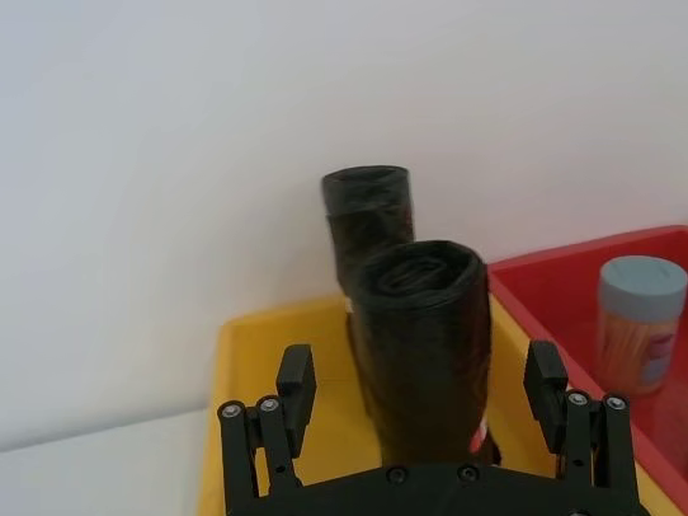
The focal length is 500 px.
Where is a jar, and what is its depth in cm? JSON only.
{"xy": [641, 289], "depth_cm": 30.6}
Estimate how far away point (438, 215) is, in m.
0.337
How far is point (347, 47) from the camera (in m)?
0.275
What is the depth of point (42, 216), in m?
0.274
